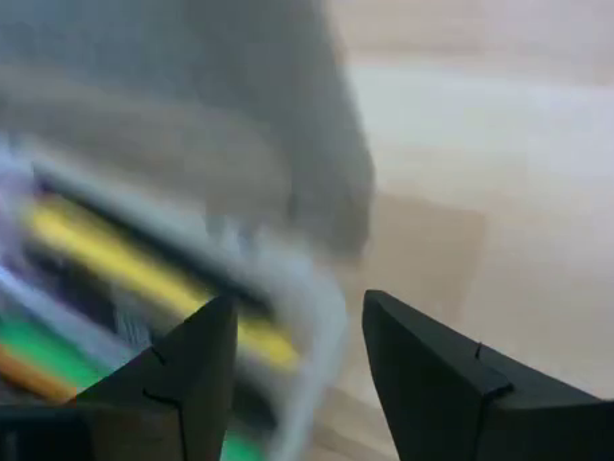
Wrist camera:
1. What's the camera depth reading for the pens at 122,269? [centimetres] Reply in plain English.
The pens at 122,269 appear at a camera distance of 19.1 centimetres.
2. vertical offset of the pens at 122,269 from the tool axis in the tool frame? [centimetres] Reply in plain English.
The up/down move of the end effector in its own frame that lines it up with the pens at 122,269 is 2.3 centimetres down.
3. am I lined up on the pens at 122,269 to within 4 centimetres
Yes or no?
No.
